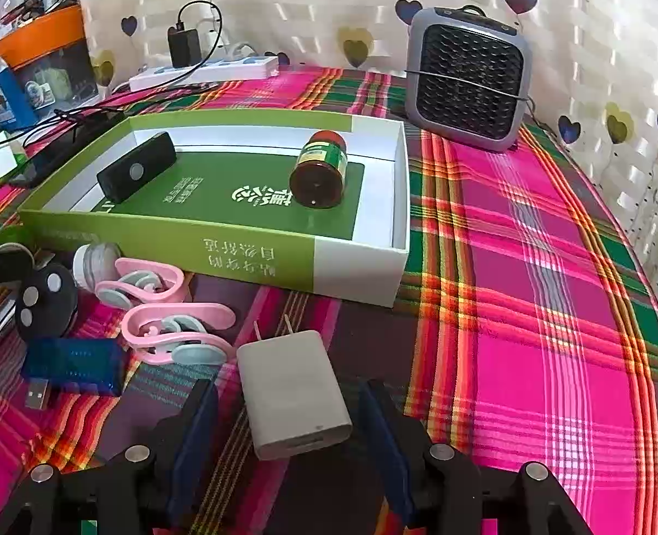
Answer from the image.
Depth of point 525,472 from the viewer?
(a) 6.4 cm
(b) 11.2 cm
a
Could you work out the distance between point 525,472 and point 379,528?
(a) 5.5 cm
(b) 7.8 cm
a
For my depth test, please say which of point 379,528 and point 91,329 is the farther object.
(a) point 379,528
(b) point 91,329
b
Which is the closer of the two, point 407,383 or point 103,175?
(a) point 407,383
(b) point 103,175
a
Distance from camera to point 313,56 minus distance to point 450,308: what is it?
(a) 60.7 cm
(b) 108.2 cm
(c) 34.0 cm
c
